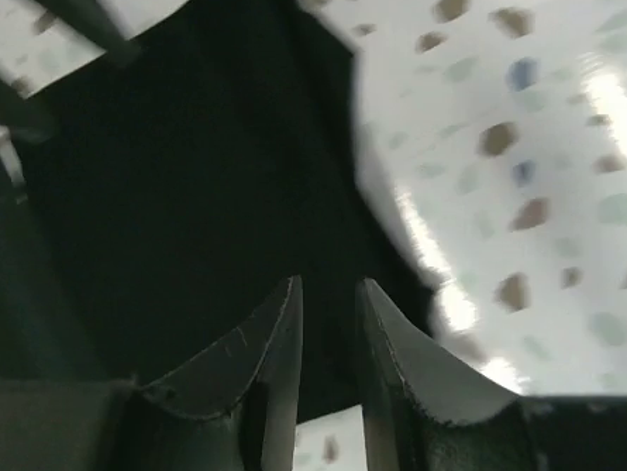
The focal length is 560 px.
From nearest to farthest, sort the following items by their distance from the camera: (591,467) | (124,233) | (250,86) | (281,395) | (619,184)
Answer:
(591,467) < (281,395) < (619,184) < (250,86) < (124,233)

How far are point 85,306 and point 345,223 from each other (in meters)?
0.204

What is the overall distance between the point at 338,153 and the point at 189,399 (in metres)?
0.240

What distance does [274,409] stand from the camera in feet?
0.225

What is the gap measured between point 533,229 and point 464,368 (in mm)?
201

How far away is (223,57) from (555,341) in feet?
0.781

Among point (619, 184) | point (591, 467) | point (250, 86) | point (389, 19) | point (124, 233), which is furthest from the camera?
point (124, 233)

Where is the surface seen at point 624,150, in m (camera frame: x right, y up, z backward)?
(0.143, 0.039, -0.247)

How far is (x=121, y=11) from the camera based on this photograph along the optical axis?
0.346 metres

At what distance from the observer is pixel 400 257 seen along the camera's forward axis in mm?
297

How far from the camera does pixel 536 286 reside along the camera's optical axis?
0.893 feet

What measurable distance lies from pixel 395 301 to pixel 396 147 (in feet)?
0.270

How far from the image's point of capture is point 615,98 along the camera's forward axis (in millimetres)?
246

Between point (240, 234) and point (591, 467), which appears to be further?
point (240, 234)

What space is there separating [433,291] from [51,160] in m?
0.274

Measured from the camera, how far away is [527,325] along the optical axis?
0.277 metres

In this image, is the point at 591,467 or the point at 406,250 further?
the point at 406,250

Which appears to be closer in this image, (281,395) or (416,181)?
(281,395)

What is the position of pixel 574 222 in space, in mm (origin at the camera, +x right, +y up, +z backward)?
(125, 6, -261)

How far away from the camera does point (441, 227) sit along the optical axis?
0.940ft

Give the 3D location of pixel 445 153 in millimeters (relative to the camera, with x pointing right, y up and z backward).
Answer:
(68, 42, -280)

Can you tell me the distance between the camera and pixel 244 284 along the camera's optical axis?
33.6 centimetres

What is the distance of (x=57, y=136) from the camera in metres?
0.381
